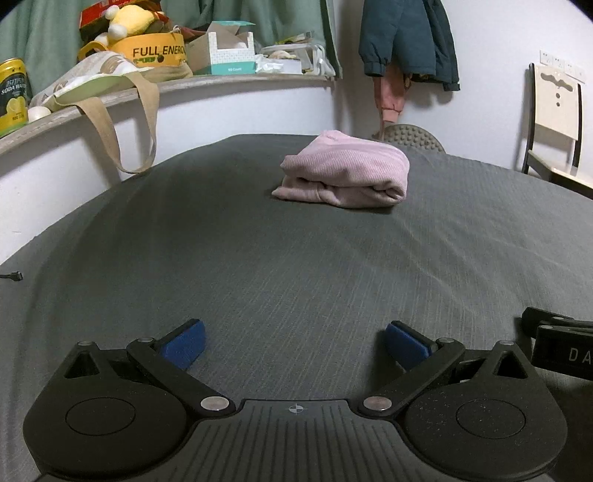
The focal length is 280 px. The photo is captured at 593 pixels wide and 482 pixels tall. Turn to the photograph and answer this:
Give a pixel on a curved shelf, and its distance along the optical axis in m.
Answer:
(222, 79), 0.510 m

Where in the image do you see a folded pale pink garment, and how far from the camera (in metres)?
(344, 178), 0.254 metres

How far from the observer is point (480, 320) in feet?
0.480

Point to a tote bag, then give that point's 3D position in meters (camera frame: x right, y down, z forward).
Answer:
(92, 88), at (-0.362, -0.300, 0.323)

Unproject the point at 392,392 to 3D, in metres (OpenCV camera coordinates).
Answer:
(0.027, 0.038, 0.069)

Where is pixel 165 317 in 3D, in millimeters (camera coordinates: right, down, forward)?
(-84, 38, 161)

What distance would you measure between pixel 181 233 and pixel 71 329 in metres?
0.133

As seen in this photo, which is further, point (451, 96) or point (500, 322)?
point (451, 96)

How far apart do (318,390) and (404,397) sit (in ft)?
0.212

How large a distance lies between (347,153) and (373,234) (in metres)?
0.089

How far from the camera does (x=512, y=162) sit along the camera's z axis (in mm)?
1176

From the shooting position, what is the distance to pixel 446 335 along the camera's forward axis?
142 mm

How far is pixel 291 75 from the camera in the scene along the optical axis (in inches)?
29.51

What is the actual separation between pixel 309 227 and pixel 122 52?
844mm

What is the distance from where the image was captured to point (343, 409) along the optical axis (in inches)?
2.49

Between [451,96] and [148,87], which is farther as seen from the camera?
[451,96]

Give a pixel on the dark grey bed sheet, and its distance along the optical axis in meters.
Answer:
(297, 267), 0.200 meters

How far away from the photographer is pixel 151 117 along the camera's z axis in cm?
37.0

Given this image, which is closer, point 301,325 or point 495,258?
point 301,325

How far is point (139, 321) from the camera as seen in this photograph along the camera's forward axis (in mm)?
157

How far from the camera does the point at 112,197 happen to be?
331 mm
